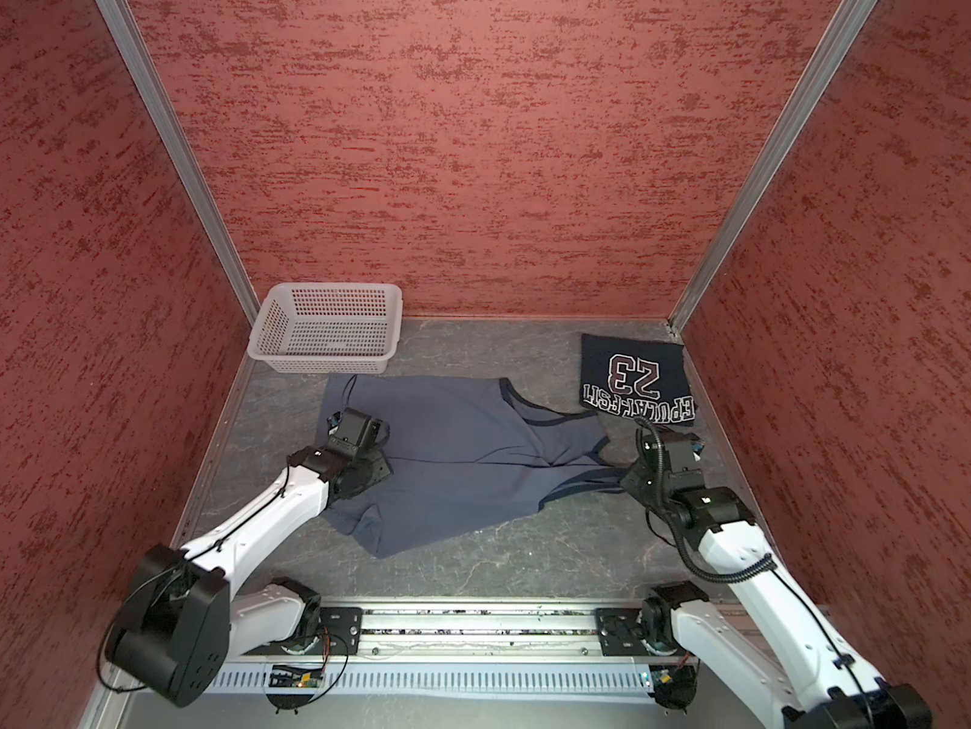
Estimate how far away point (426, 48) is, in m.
0.76
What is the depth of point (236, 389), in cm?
114.6
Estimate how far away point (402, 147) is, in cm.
89.7
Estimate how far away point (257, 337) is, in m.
1.07
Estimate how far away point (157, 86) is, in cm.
80.4
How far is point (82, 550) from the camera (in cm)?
67.7
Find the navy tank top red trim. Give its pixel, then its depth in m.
(648, 381), 1.083 m
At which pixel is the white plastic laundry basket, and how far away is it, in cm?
(340, 329), 120.5 cm
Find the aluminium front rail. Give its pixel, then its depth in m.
(392, 631), 0.765 m
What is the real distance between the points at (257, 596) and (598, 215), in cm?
99.0
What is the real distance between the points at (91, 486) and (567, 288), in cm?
108.7
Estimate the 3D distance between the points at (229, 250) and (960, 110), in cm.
132.0
